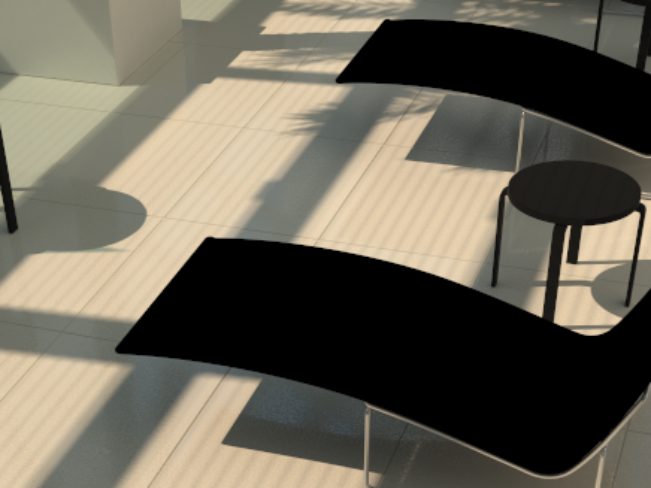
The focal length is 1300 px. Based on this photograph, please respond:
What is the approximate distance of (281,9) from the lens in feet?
30.8

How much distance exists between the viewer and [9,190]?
6548 mm

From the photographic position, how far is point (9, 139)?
7.61 meters

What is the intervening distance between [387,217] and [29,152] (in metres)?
2.12

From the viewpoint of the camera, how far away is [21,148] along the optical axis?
24.6ft

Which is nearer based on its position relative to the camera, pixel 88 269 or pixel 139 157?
pixel 88 269

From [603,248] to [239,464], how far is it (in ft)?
7.69

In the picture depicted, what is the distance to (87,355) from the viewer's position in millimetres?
5618

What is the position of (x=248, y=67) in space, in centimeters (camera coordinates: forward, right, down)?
(848, -48, -105)

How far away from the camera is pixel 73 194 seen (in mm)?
6986

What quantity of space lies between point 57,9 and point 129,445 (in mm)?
3866

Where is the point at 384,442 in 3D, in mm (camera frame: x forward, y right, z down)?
(5051, 232, 761)

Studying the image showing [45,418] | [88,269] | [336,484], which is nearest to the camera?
[336,484]

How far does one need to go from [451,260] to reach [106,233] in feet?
5.60

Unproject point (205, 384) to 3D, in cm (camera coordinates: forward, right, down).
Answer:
(542, -50, 57)

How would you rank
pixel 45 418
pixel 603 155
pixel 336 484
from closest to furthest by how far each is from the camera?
1. pixel 336 484
2. pixel 45 418
3. pixel 603 155

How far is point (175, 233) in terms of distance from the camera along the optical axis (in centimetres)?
660

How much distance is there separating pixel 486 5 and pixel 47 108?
10.3 ft

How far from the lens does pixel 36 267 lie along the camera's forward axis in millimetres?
6307

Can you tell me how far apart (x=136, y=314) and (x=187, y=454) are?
1097 millimetres

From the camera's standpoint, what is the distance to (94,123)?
7.79 m

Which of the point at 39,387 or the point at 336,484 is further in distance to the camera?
the point at 39,387

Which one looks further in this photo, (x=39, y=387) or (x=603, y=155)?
(x=603, y=155)
